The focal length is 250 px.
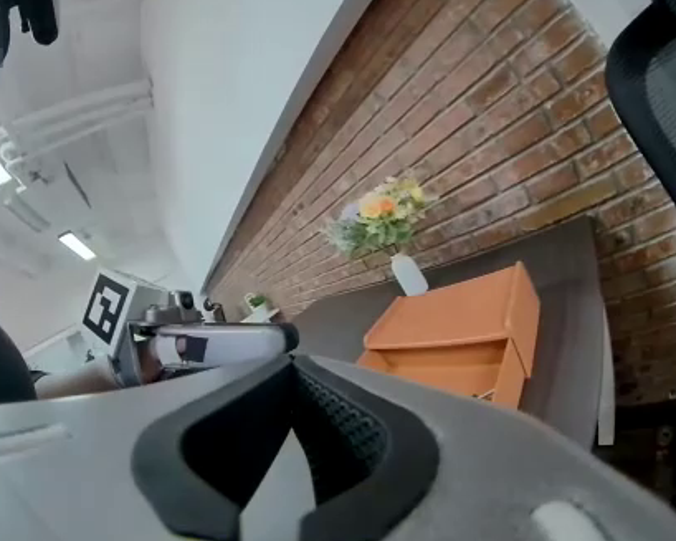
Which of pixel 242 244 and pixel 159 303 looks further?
pixel 242 244

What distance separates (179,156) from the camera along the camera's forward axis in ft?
4.932

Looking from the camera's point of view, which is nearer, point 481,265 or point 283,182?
point 481,265

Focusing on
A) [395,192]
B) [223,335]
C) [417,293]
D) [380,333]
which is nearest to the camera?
[223,335]

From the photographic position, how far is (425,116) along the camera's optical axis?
542mm

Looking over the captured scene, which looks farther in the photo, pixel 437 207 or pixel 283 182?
pixel 283 182

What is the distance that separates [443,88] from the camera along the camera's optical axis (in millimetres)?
475

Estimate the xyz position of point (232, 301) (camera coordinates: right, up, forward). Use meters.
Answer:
(-1.330, -0.426, 3.016)

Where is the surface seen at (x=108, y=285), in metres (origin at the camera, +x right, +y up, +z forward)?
(-0.191, -0.019, 0.160)

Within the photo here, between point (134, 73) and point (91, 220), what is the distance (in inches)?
98.21

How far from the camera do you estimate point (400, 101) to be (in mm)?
555

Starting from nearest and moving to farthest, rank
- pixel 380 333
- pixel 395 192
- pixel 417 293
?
pixel 380 333
pixel 395 192
pixel 417 293

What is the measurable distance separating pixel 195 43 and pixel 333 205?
3.159ft

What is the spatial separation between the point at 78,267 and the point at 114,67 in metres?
3.759

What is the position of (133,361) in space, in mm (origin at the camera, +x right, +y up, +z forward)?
(-148, -74, 147)

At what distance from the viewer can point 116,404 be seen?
47mm

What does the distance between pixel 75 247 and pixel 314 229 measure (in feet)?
13.216

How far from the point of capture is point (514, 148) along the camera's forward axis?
0.459 metres

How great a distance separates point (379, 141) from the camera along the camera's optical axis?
660 mm

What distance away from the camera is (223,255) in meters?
2.299

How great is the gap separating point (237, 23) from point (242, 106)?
0.296 meters

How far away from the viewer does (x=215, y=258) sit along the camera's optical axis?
2.207m

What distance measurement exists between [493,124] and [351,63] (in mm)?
406
